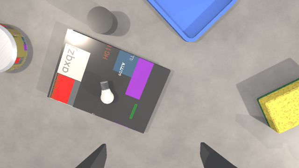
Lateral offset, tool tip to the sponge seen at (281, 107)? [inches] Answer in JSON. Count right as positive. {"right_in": 9.0}
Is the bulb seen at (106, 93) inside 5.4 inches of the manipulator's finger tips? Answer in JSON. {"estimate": false}
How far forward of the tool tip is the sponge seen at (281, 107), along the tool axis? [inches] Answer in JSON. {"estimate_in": 7.8}
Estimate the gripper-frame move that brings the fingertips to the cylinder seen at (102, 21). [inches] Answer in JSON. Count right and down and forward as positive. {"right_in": -3.0, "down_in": -3.9, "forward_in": 7.7}
